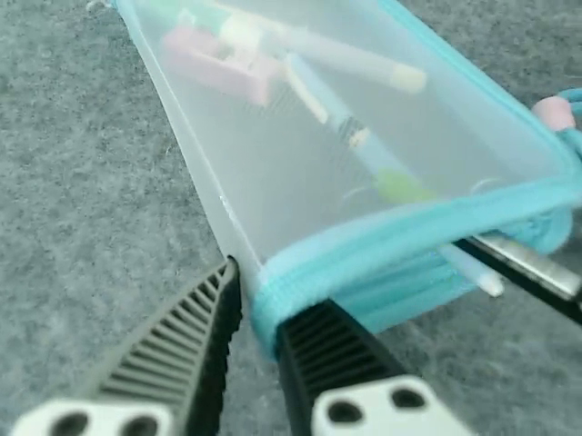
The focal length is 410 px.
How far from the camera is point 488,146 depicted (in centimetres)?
18.0

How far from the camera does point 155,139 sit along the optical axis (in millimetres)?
203

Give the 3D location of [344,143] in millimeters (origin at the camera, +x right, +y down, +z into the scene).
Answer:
(25, -35, 184)

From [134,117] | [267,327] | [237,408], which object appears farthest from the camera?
[134,117]

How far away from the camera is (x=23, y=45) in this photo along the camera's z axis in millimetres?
218

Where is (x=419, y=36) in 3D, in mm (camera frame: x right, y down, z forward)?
(66, -94, 211)

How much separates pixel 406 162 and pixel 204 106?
9.5 cm

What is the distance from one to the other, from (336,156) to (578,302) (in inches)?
4.05

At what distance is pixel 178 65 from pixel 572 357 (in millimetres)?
217

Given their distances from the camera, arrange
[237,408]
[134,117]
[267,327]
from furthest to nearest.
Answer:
[134,117], [237,408], [267,327]

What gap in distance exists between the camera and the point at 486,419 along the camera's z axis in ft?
0.530

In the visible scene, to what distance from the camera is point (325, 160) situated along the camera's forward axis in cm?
17.9

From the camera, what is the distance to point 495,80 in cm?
20.9

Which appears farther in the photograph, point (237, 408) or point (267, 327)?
point (237, 408)

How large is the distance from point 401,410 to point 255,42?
0.189m

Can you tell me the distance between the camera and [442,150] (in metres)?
0.183

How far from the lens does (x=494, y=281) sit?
125 millimetres

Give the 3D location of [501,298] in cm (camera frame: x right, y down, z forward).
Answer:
(9.0, 3.3, 17.4)

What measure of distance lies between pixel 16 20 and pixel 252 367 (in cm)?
22.3

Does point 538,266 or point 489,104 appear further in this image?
point 489,104

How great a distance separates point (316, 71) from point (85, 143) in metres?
0.119

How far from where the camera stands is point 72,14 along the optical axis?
0.738ft

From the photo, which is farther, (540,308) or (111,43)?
(111,43)
